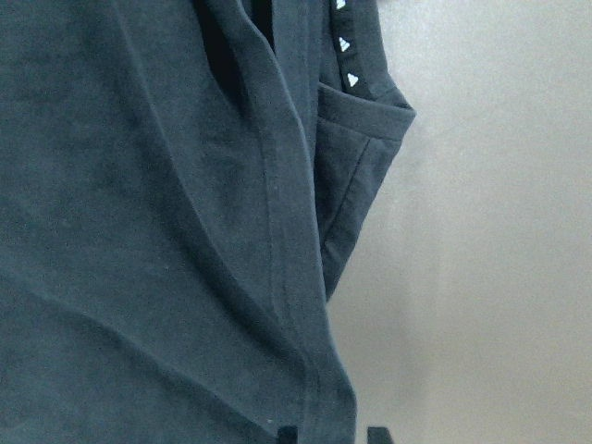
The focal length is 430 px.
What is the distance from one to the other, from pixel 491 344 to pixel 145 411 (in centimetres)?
16.9

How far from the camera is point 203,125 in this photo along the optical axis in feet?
0.61

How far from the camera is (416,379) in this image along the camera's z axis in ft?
0.69

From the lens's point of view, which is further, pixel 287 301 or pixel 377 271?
pixel 377 271

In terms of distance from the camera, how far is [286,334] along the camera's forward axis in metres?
0.18

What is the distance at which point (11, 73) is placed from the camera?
192 millimetres

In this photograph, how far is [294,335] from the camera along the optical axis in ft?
0.60

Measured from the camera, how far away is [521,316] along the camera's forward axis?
22.0 centimetres

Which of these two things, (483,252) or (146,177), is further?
(483,252)

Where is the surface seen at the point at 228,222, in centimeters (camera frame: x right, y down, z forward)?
(-3.0, 0.1, 18.7)

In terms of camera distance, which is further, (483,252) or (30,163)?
(483,252)

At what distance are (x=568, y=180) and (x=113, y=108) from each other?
0.771 feet

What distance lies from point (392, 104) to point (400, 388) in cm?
14.1

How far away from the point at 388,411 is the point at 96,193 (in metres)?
0.17

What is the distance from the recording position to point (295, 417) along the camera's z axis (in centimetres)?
18.4

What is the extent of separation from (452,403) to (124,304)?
164mm

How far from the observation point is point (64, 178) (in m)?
0.19

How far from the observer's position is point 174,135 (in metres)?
0.18

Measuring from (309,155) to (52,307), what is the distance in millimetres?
128

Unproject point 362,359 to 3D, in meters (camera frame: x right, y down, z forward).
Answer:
(0.032, 0.068, 0.209)

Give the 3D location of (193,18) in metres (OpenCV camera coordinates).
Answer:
(-0.044, -0.087, 0.183)
